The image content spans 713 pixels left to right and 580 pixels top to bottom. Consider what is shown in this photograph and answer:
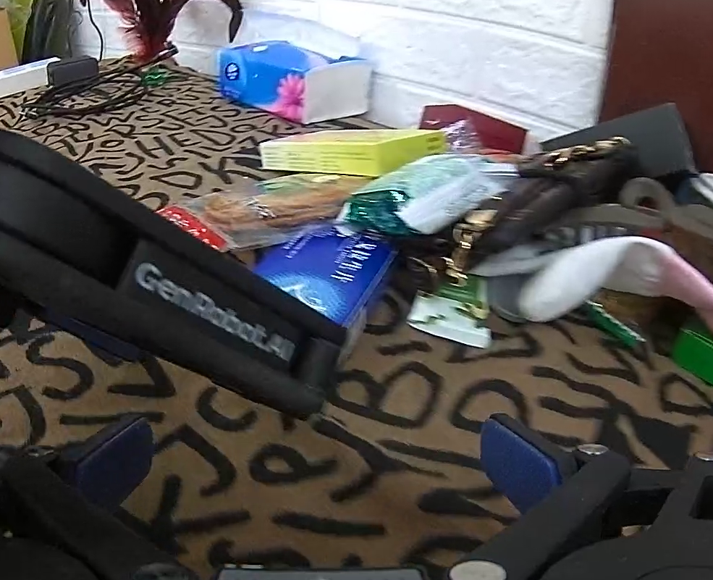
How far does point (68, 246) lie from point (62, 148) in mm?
446

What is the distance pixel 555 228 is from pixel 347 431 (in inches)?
5.77

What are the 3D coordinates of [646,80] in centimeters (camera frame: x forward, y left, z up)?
(36.6, -23.4, 16.6)

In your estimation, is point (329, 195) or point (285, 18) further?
point (285, 18)

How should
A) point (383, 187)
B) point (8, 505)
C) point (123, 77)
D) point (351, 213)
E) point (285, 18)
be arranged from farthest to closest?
1. point (123, 77)
2. point (285, 18)
3. point (351, 213)
4. point (383, 187)
5. point (8, 505)

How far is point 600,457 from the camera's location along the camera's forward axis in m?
0.095

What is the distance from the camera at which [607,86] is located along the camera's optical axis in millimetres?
390

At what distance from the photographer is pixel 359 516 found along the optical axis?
166mm

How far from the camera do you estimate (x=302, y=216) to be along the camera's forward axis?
0.284 m

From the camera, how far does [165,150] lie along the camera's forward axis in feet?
1.405

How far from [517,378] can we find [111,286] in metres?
0.183

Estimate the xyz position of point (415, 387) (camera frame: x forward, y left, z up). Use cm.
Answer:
(22.1, -2.5, -4.0)

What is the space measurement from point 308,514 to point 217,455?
4.1 cm

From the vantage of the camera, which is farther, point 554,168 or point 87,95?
point 87,95

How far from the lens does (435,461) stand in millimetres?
188

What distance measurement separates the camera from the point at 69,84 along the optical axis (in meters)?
0.609

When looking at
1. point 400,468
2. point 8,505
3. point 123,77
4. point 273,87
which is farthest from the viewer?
point 123,77

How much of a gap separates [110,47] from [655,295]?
957 millimetres

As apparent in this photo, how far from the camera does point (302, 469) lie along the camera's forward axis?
0.180m

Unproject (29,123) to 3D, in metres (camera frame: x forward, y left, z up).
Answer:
(0.503, 0.361, 0.187)

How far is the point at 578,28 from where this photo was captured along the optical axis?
0.395 meters

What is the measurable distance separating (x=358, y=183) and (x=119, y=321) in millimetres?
240

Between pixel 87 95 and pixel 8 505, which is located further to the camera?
pixel 87 95
